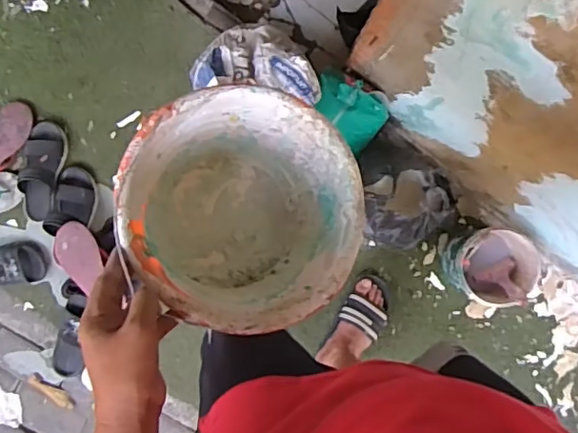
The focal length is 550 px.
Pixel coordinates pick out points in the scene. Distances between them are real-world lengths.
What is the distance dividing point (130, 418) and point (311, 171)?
1.089 ft

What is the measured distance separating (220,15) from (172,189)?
32.42 inches

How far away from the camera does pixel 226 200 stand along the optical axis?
701mm

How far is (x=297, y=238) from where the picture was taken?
0.676 metres

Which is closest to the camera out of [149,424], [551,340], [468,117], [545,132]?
[149,424]

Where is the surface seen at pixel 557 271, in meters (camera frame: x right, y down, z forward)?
(0.632, 0.131, 1.380)

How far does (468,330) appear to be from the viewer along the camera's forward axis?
1392 mm

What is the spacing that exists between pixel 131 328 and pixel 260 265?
0.828 feet

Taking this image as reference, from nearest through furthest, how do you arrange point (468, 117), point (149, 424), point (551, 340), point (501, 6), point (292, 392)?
point (149, 424) < point (292, 392) < point (501, 6) < point (468, 117) < point (551, 340)

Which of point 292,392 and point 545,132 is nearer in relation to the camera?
point 292,392

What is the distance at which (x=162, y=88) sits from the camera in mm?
1383

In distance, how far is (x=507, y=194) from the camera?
3.976 ft

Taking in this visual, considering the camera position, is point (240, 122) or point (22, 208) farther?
point (22, 208)

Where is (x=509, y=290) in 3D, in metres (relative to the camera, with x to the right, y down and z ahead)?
(0.471, 0.160, 1.242)

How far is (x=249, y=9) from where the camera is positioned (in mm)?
1438

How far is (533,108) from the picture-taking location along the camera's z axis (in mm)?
818

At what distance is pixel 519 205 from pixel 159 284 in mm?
934

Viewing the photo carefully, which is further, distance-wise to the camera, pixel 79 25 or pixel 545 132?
pixel 79 25

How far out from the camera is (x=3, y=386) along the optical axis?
1491 millimetres

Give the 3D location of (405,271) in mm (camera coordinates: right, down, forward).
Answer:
(281, 136, 1390)

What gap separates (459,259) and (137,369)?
37.18 inches

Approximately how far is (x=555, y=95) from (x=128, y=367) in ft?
2.072

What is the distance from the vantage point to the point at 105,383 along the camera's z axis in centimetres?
42.2
